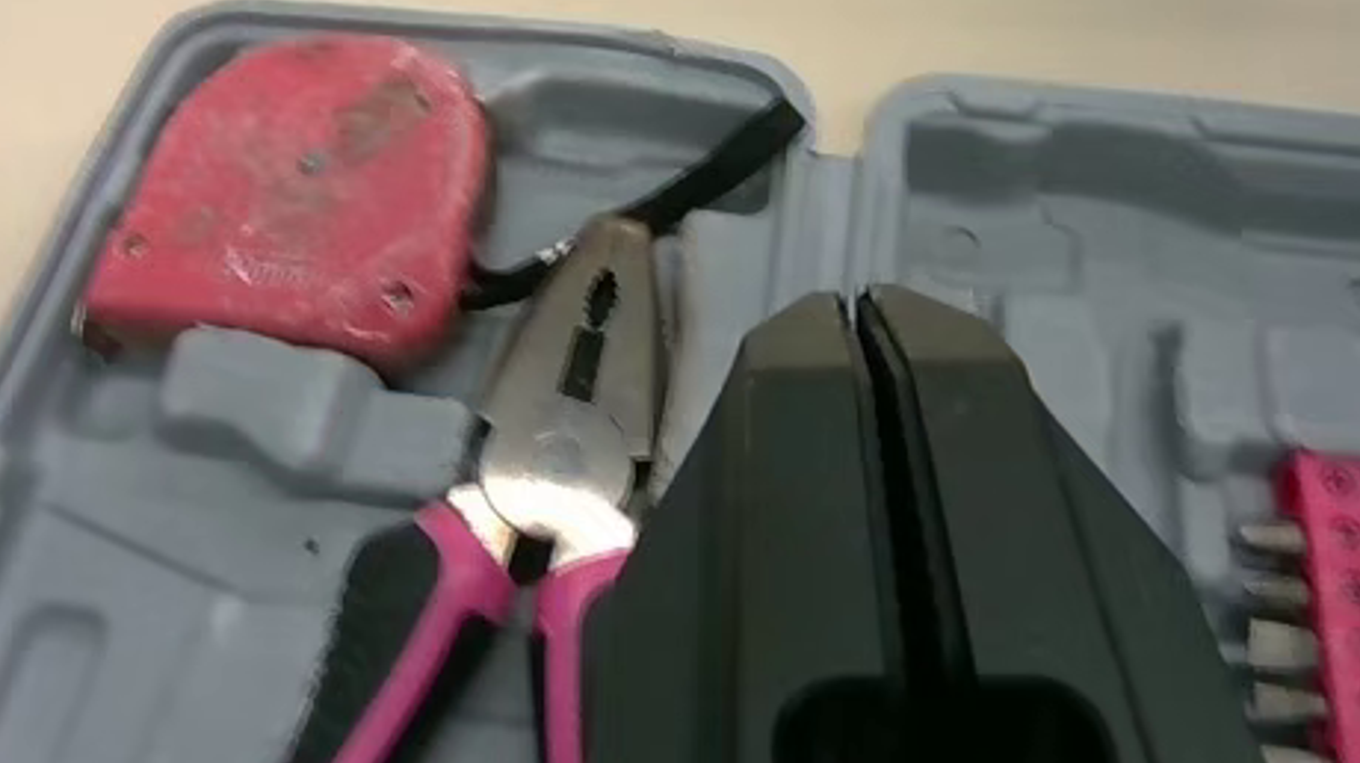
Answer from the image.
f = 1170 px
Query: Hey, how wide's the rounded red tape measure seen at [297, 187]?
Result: 56 mm
